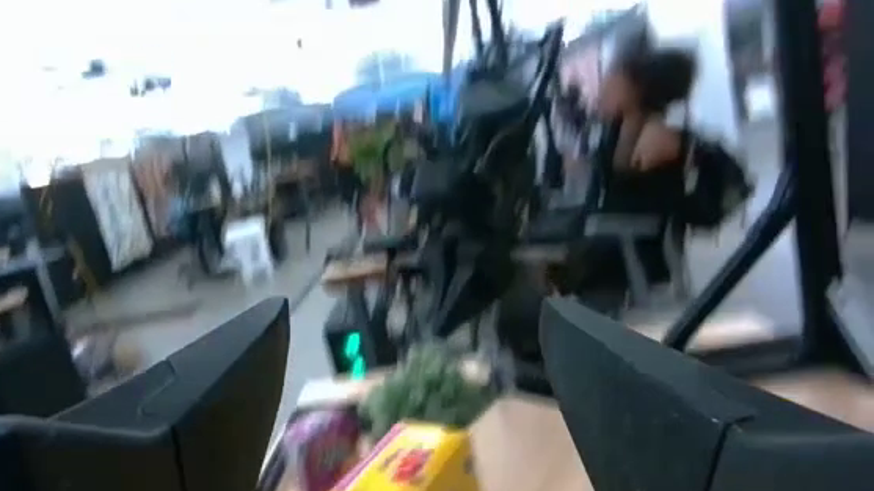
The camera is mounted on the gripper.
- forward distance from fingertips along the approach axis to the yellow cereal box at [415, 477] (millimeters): 71
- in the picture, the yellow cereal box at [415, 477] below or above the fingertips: below
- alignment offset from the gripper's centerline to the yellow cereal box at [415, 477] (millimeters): right 7 and down 116
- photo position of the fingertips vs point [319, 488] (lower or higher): higher
